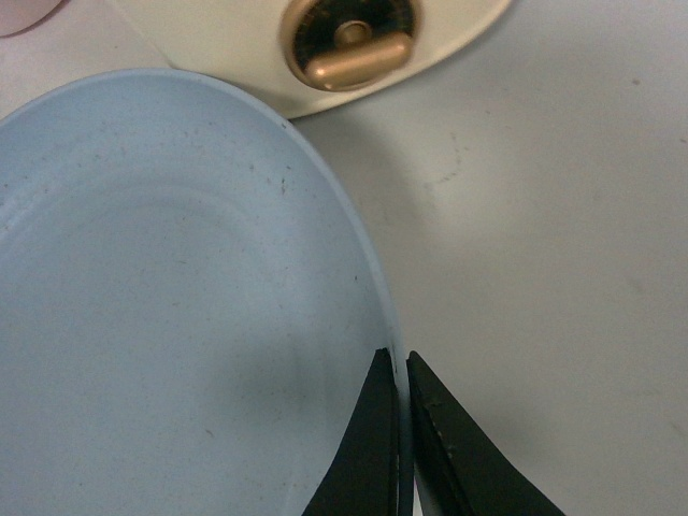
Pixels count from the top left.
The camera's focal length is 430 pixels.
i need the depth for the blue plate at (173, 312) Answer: 5.6 in
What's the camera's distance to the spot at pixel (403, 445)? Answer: 3.4 in
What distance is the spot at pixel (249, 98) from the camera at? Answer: 4.9 in
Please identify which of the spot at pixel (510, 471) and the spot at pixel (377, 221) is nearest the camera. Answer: the spot at pixel (510, 471)
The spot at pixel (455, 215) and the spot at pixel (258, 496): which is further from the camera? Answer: the spot at pixel (455, 215)
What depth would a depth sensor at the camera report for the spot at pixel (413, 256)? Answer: 5.6 in
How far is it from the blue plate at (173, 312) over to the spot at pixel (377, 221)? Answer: 3.0 in
